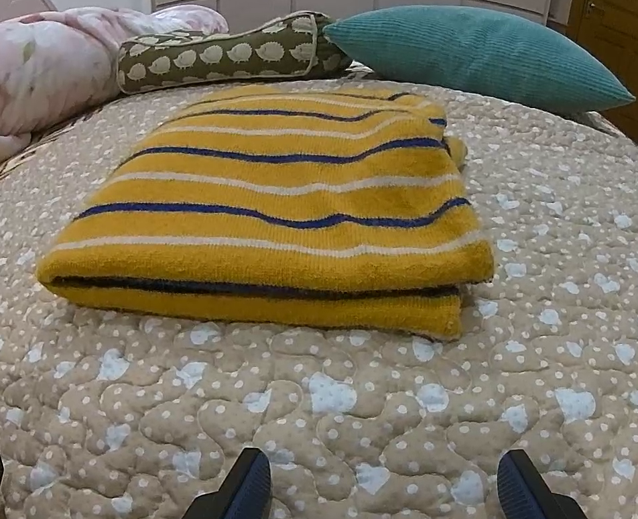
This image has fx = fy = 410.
Prompt: Where along the depth axis is the spot at pixel (324,255), counting from the camera?
[a] 4.7 cm
[b] 30.6 cm
[c] 8.8 cm
[d] 16.4 cm
Response: [d]

Prompt: Does the spot at pixel (324,61) appear closer to the camera than the spot at pixel (423,329) in this picture?
[a] No
[b] Yes
Response: [a]

Prompt: Is it the spot at pixel (120,45) or the spot at pixel (496,39) that's farther from the camera?
[a] the spot at pixel (120,45)
[b] the spot at pixel (496,39)
Response: [a]

Prompt: What's the distance from my viewpoint to the spot at pixel (521,82)?
[a] 46.3 cm
[b] 85.8 cm
Response: [a]

Prompt: How far away from the viewer does the spot at pixel (463,31) sit?
[a] 47.8 cm
[b] 24.7 cm
Response: [a]

Prompt: Let me check the distance from the spot at pixel (496,39) to the spot at pixel (521,82).
[a] 14.8 cm
[b] 1.6 cm
[c] 3.4 cm
[d] 7.1 cm
Response: [d]

